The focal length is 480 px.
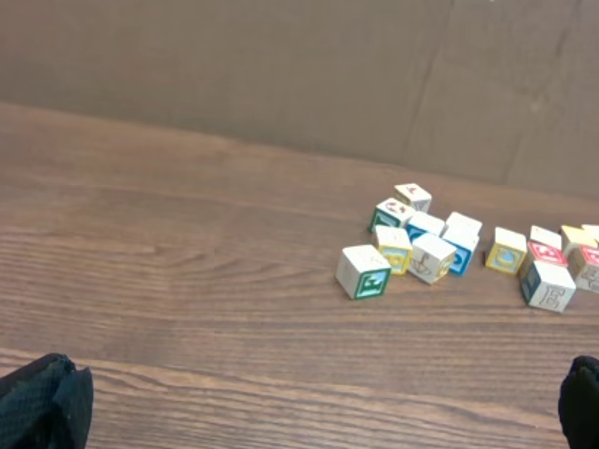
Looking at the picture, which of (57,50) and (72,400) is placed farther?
(57,50)

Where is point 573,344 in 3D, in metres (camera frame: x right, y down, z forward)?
(0.221, 0.097, 0.377)

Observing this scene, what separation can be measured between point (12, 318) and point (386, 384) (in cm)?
24.5

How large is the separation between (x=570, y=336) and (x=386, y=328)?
0.527 feet

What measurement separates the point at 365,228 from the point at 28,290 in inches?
11.65

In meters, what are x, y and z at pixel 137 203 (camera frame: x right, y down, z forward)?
(-0.150, -0.020, 0.443)

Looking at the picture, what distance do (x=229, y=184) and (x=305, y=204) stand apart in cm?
8.4

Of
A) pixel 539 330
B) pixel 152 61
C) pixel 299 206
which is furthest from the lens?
pixel 152 61

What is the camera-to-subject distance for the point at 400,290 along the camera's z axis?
1.311ft

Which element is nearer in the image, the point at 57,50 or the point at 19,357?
the point at 19,357

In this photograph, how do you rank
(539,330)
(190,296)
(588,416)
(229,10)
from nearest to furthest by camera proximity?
(588,416), (190,296), (539,330), (229,10)

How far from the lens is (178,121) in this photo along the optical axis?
0.61m

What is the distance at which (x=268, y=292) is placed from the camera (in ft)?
1.21

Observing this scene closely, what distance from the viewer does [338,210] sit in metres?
0.50

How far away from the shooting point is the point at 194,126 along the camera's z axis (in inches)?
24.32

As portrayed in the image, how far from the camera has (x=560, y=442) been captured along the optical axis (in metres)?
0.30

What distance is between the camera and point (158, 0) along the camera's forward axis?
1.768 feet

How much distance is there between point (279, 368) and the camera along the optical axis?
309mm

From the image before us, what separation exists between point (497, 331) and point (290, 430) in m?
0.20

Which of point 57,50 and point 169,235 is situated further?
point 57,50

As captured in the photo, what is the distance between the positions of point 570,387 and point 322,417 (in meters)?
0.22

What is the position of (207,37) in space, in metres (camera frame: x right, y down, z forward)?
(-0.109, -0.222, 0.558)

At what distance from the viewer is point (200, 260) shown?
0.39 meters
